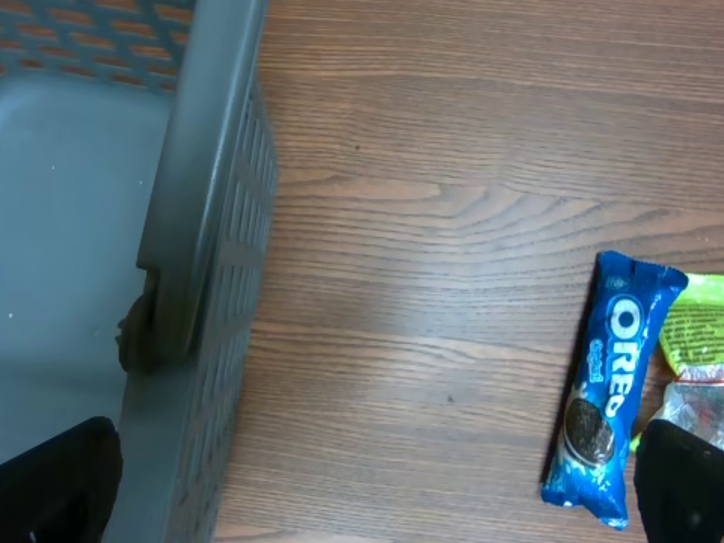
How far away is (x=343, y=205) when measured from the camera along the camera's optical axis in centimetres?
39.0

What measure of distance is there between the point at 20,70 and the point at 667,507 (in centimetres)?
46.4

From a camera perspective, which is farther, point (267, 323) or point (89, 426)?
point (267, 323)

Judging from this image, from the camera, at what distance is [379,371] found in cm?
38.7

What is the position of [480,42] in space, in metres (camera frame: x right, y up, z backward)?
(0.097, 0.186, -0.396)

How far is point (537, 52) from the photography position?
39.6 centimetres

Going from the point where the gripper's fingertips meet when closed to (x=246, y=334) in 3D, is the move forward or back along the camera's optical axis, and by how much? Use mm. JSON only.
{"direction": "forward", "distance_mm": 267}

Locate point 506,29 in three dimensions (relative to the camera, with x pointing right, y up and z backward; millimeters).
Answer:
(118, 198, -397)

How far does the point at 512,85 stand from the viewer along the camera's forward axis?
39.5 centimetres

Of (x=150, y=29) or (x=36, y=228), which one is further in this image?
(x=36, y=228)

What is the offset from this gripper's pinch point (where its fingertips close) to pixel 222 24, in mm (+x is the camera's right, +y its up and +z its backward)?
(-37, 97, -31)

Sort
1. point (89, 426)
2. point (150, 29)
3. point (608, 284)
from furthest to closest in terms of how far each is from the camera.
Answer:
point (608, 284) > point (150, 29) > point (89, 426)

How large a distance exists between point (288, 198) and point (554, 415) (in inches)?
10.78

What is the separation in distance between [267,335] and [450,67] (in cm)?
26.1

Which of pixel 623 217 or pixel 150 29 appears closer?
pixel 150 29

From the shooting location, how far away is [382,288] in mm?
389

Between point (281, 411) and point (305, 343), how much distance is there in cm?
5.6

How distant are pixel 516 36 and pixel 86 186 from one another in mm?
365

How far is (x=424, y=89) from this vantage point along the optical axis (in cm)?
39.4

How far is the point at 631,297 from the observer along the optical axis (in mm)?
360

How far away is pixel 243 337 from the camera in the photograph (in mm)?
344

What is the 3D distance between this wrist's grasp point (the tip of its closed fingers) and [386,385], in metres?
0.298

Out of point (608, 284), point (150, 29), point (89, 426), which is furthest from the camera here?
point (608, 284)

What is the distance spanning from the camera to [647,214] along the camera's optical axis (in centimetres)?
39.3

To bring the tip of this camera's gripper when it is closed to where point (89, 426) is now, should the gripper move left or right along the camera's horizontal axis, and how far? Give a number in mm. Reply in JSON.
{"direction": "left", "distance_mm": 50}

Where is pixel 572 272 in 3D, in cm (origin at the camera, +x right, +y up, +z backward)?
(17.0, -0.1, -39.1)

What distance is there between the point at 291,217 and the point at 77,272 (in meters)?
0.172
